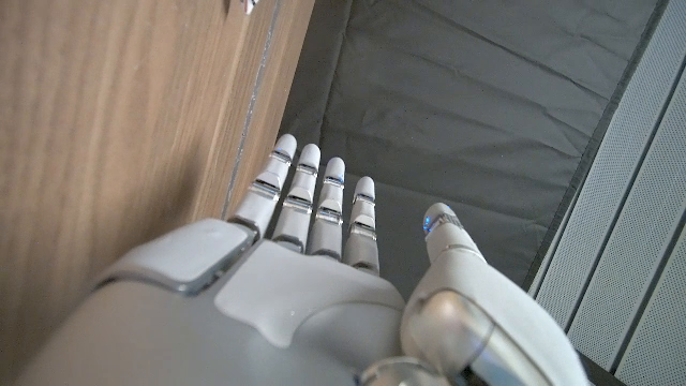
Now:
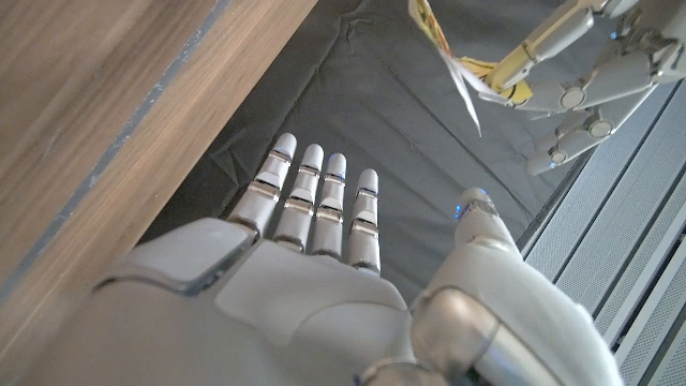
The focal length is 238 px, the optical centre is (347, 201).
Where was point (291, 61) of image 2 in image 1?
[318, 36]
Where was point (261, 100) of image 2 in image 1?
[302, 85]
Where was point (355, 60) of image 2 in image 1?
[377, 8]
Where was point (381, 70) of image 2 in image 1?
[405, 7]
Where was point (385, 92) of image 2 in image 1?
[415, 29]
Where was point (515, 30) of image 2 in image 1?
out of view
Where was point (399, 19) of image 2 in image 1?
out of view
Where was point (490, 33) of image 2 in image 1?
out of view
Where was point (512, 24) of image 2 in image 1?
out of view
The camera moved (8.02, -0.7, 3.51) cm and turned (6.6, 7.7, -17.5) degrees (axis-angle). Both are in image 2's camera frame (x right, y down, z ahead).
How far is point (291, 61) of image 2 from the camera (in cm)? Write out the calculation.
Same point in image 1: (318, 36)
Lens distortion: small, but non-square pixels can throw off triangulation
Depth ~ 51.5 cm
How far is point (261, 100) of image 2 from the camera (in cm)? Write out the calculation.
Same point in image 1: (302, 85)
Lens distortion: small, but non-square pixels can throw off triangulation
Depth ~ 51.2 cm
